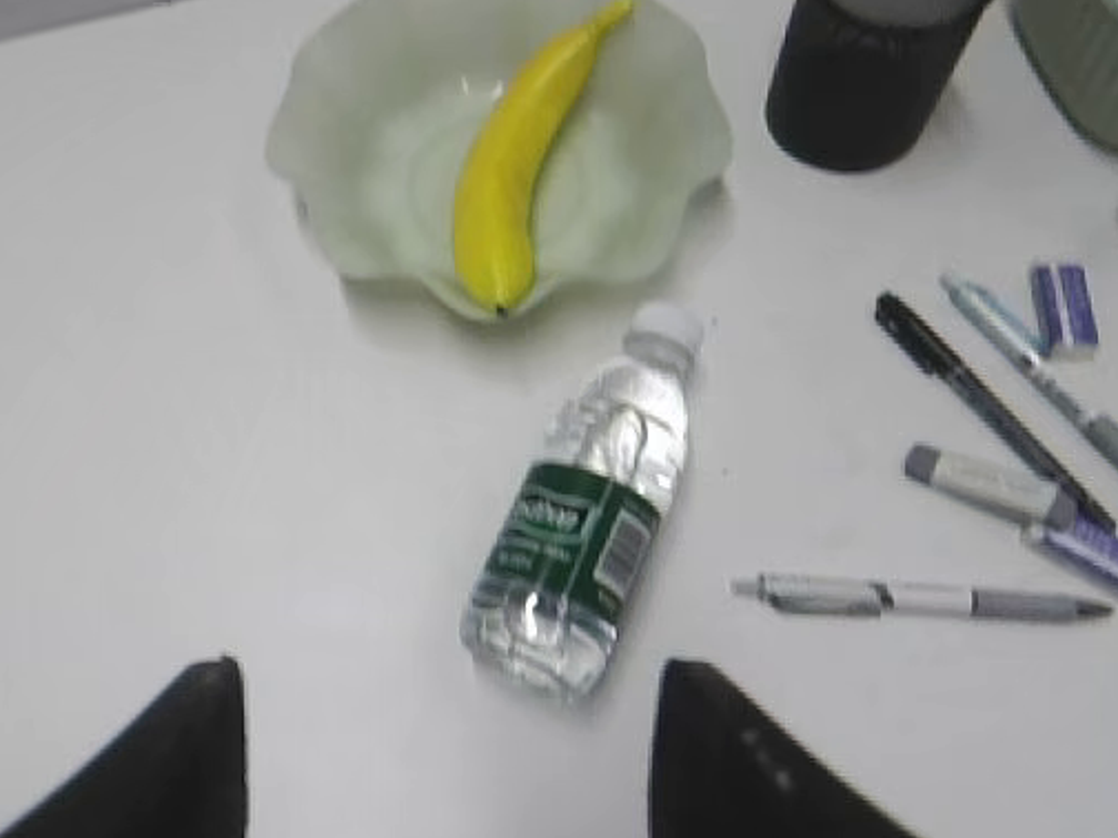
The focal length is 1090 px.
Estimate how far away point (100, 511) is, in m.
0.513
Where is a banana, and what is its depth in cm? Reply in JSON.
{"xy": [495, 264], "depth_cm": 49.1}
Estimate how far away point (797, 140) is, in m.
0.545
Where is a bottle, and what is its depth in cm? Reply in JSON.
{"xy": [560, 575], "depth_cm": 43.0}
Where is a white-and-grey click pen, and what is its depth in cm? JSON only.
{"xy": [797, 595], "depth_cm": 46.6}
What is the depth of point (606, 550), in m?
0.434
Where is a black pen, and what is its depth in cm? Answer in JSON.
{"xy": [895, 318], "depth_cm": 51.3}
